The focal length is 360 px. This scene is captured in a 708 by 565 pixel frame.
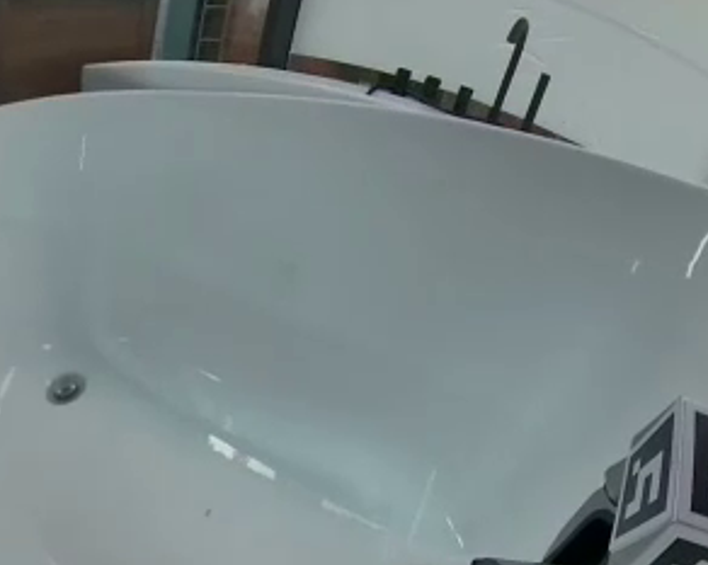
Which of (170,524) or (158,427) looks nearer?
(170,524)

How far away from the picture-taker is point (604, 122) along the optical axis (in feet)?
3.175

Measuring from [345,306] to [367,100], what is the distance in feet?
0.848

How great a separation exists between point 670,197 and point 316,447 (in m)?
0.533

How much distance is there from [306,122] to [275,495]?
46.5 cm

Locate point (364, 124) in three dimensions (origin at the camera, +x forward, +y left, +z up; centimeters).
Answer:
(43.6, -0.7, 18.1)

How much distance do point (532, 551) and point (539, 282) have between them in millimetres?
360

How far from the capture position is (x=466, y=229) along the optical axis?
397 mm

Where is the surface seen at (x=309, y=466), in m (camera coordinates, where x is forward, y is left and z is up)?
(0.471, 0.072, -0.245)

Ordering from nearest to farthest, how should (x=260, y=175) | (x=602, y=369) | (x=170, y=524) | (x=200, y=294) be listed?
(x=602, y=369)
(x=170, y=524)
(x=260, y=175)
(x=200, y=294)

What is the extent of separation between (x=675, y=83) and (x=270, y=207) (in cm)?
119.0

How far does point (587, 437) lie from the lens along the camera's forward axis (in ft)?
1.113

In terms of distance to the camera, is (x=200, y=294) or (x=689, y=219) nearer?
(x=689, y=219)

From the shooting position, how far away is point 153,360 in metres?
0.599

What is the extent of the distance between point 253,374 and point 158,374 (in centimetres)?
17.1

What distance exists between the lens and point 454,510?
417 millimetres

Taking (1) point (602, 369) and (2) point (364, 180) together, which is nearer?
(1) point (602, 369)

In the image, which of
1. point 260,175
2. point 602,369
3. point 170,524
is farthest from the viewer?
point 260,175

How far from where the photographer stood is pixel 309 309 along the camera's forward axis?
50.5 centimetres

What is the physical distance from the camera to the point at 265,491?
1.441ft

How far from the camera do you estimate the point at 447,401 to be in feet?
1.415

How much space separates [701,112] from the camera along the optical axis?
80.7cm

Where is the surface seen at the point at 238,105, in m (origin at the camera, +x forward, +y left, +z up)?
(0.511, 0.158, 0.237)
